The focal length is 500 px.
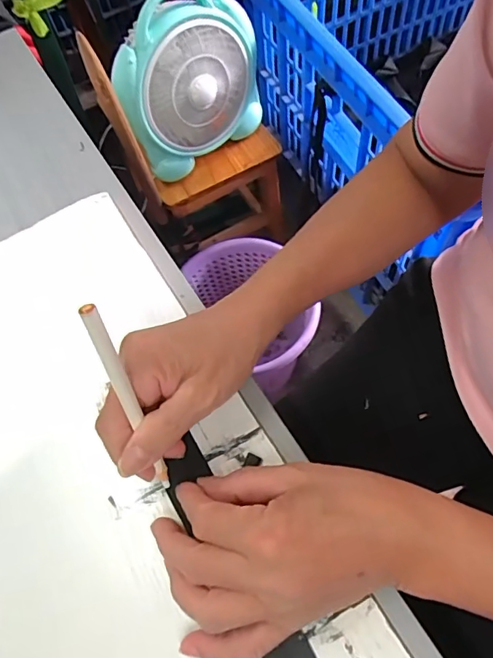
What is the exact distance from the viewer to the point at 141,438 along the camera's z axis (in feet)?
0.902

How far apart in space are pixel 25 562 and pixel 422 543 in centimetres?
23.6

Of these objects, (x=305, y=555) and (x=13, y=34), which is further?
(x=13, y=34)

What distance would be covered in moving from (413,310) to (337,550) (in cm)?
30.8

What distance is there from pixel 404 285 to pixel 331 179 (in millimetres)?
494

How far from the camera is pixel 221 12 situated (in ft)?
2.275

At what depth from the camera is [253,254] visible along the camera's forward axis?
0.971 metres

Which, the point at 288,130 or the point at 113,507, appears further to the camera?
the point at 288,130

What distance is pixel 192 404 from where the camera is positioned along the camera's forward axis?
0.929 ft

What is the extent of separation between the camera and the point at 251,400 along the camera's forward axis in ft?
1.106

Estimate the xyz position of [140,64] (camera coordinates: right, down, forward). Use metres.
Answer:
(-0.144, -0.361, 0.676)

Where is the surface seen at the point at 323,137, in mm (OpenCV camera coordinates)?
(135, -334, 865)

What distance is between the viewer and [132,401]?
0.276m

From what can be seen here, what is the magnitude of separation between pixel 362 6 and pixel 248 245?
0.550 metres

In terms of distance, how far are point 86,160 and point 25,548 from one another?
329 mm

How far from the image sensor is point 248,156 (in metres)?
0.841

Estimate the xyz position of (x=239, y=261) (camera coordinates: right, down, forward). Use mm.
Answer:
(-14, -135, 995)

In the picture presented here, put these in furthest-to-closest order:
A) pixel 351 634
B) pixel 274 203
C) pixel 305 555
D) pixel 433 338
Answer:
pixel 274 203 → pixel 433 338 → pixel 351 634 → pixel 305 555

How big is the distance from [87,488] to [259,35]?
0.889m

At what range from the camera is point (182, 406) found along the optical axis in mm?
281

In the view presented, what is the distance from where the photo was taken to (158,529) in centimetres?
29.6

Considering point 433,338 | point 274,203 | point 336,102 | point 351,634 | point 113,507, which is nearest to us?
point 351,634

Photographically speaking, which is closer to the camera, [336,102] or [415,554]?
[415,554]
